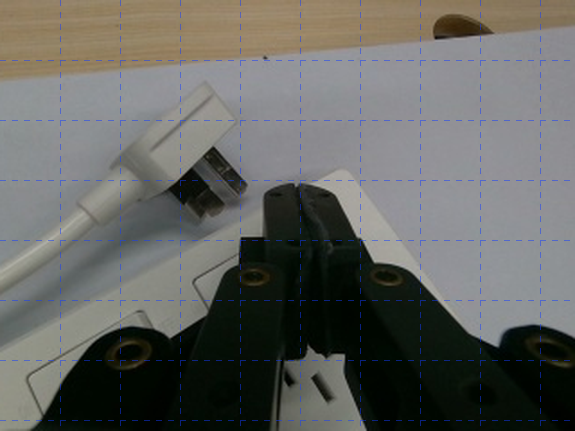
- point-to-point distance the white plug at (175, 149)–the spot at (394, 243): 7.2 cm
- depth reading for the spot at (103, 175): 13.5 cm
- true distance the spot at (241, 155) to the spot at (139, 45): 8.7 cm
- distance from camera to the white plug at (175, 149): 10.9 cm
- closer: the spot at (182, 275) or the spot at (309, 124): The spot at (182, 275)
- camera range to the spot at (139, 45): 18.6 cm
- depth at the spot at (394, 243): 12.4 cm
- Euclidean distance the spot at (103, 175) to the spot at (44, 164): 2.0 cm
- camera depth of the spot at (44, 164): 13.1 cm
